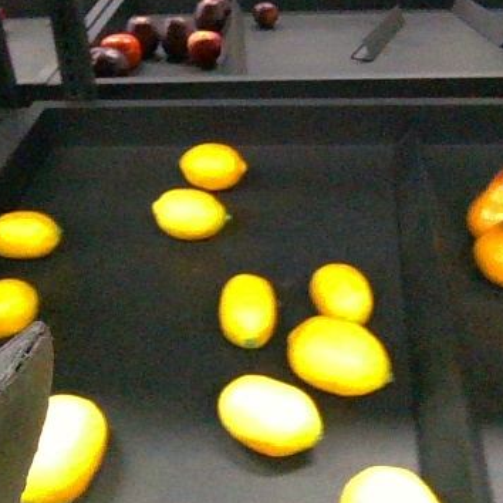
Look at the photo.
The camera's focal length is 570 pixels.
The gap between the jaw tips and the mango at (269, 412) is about 39 centimeters.
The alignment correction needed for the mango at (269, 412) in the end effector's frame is 2 centimeters right and 30 centimeters down.
